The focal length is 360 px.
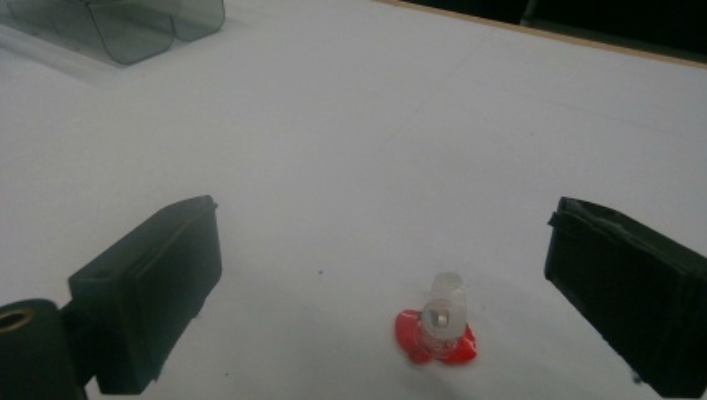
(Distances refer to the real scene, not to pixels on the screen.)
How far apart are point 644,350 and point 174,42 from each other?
36.1 centimetres

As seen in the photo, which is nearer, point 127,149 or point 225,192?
point 225,192

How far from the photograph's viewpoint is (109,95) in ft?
0.782

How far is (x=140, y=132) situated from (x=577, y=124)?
0.285m

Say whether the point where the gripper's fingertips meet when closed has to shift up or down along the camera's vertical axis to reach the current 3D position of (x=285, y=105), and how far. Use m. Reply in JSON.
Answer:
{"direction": "up", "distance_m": 0.067}

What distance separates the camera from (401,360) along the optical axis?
0.122 meters

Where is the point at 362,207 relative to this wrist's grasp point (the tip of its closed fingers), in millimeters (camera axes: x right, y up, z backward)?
(-2, 0, -65)

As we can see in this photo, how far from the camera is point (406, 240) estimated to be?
161 mm

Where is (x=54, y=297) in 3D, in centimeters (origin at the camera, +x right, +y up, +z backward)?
(-10.5, -3.5, -12.7)

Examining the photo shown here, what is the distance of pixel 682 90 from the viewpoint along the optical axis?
0.305 meters

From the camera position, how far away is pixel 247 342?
12.3 centimetres

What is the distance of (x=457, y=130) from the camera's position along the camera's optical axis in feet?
0.763

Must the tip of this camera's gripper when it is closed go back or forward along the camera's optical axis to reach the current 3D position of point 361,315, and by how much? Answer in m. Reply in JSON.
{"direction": "forward", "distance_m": 0.023}

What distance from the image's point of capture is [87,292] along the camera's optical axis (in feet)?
0.175

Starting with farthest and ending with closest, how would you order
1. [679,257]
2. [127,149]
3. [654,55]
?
[654,55]
[127,149]
[679,257]

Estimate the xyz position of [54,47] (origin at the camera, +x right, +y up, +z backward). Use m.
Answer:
(-0.239, 0.124, -0.289)

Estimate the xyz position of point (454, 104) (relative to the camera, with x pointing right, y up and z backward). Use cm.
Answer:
(7.6, 6.9, -25.9)

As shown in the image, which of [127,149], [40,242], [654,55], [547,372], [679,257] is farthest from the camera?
[654,55]

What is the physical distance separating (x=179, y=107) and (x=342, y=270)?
164mm

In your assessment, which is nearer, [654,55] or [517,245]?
[517,245]

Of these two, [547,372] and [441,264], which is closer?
[547,372]

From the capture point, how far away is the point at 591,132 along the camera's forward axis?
24.3 centimetres

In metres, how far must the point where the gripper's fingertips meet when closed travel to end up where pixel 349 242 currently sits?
0.052

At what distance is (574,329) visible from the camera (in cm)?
13.5

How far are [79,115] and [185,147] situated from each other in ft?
0.258

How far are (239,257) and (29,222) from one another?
95 mm

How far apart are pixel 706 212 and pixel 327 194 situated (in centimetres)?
20.0
